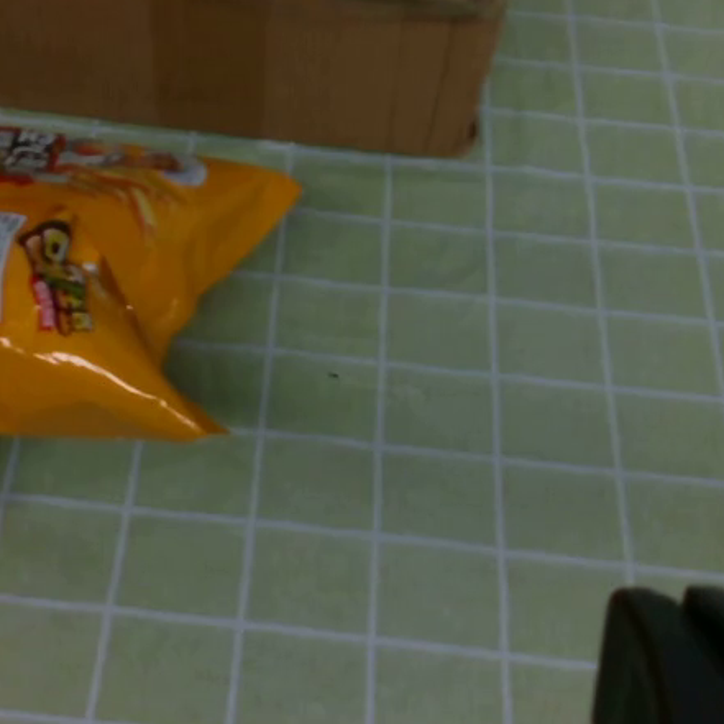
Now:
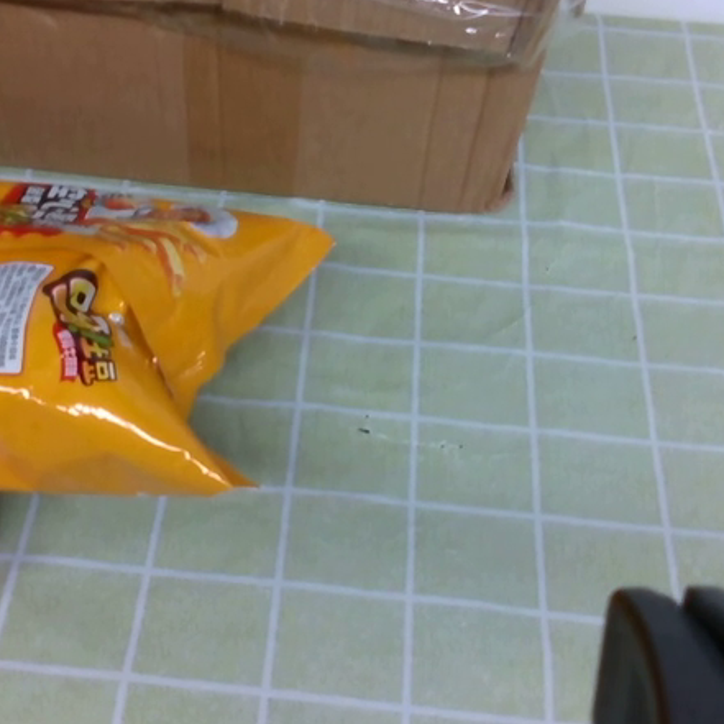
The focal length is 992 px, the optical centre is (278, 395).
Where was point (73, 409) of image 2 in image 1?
[51, 357]
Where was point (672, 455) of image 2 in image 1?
[625, 400]
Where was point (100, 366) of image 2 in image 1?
[77, 317]
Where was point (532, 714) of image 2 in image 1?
[489, 646]
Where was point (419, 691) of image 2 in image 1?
[384, 624]
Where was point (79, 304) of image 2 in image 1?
[54, 254]
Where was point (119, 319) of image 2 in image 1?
[93, 268]
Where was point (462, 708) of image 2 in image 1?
[423, 637]
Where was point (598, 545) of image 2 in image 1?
[553, 484]
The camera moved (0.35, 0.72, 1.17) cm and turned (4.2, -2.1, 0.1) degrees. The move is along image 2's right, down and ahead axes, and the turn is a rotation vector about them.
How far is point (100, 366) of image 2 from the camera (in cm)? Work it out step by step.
Match in image 1: (77, 317)
Lens distortion: small
With the camera's turn undone = (77, 317) rotated by (-4.2, 2.1, -0.1) degrees = (115, 390)
Disparity in y = 390 - 366 = 24 px
Pixels from centre = 390 - 395 = -5 px
Depth = (focal length · move down - pixels from centre · move ahead) / disparity = (992 · 0.72 - (-5) · 1.17) / 24 = (714.24 - (-5.85)) / 24 = 720.09 / 24 = 30.0 cm
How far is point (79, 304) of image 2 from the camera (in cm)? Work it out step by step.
Match in image 1: (54, 254)
Lens distortion: small
With the camera's turn undone = (54, 254) rotated by (-4.2, 2.1, -0.1) degrees = (93, 329)
Disparity in y = 329 - 304 = 25 px
Pixels from centre = 329 - 395 = -66 px
Depth = (focal length · move down - pixels from centre · move ahead) / disparity = (992 · 0.72 - (-66) · 1.17) / 25 = (714.24 - (-77.22)) / 25 = 791.46 / 25 = 31.7 cm
